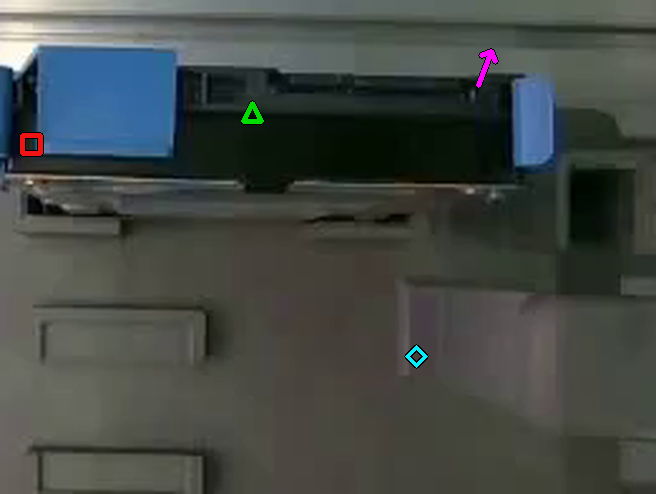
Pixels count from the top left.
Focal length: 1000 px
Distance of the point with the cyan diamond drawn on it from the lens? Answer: Its depth is about 34.3 centimeters.
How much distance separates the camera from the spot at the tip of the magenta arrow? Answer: Close to 36.3 centimeters.
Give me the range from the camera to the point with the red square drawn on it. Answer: It's roughly 18.2 centimeters from the lens.
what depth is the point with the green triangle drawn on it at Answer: Its depth is about 19.2 centimeters.
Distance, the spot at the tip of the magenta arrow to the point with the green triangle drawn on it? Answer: About 19.0 centimeters, straight-line.
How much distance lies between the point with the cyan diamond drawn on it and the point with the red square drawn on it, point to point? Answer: Approximately 19.0 centimeters.
